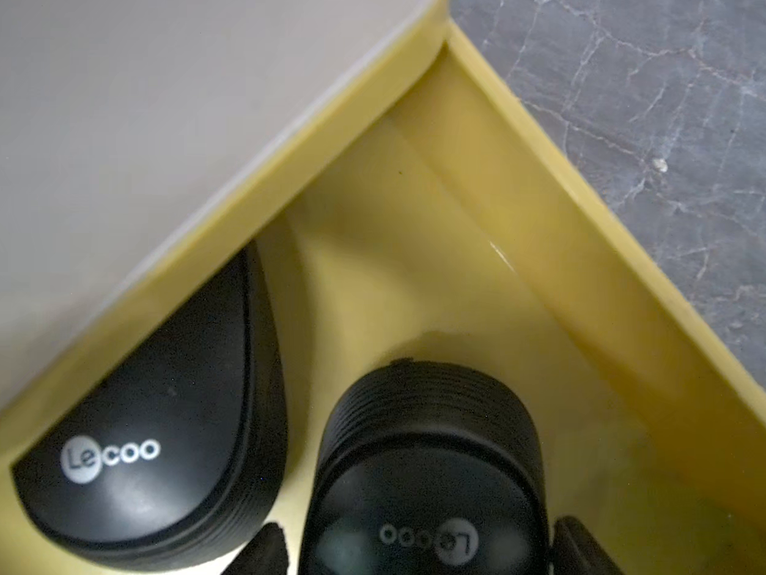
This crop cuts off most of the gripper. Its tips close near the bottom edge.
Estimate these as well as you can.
Operator here: in the gripper camera, should I jog up or down to aim at the black mouse at (424, 546)?
Answer: Up.
